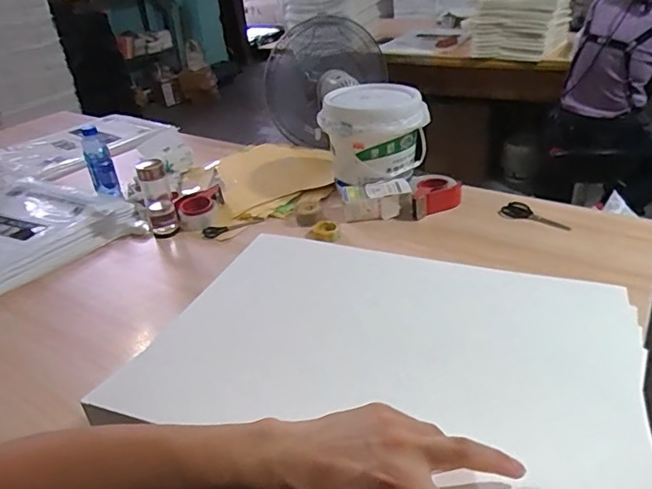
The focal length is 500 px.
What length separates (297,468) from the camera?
364 millimetres

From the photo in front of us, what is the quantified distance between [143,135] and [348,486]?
1.808m

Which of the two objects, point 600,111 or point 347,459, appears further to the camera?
point 600,111

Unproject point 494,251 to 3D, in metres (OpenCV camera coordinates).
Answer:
(0.381, 0.017, 1.141)

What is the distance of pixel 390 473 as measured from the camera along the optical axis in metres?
0.348

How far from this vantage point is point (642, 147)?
200.9cm

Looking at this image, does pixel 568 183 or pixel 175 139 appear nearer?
pixel 175 139

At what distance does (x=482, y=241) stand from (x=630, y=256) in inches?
11.74

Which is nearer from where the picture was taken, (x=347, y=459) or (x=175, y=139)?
(x=347, y=459)

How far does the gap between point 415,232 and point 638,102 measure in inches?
53.40

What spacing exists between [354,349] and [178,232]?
737 mm

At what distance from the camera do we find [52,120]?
2126 mm

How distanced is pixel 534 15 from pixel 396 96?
1.447m

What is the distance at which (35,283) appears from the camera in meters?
1.141

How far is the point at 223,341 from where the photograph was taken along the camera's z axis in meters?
0.690

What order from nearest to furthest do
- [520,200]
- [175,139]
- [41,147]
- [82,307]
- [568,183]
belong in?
[82,307]
[520,200]
[175,139]
[41,147]
[568,183]

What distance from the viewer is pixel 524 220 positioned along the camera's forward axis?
1208mm

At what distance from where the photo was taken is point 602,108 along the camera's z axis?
2.009 metres

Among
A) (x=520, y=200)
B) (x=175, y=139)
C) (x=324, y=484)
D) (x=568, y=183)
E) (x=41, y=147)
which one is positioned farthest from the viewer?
(x=568, y=183)

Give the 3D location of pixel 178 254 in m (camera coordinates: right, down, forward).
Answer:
(-0.358, 0.023, 1.227)

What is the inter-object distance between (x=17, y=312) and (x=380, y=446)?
0.993 metres

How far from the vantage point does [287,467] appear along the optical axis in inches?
14.39

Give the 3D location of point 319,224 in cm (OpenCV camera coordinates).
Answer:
(-1.7, -5.0, 123.7)
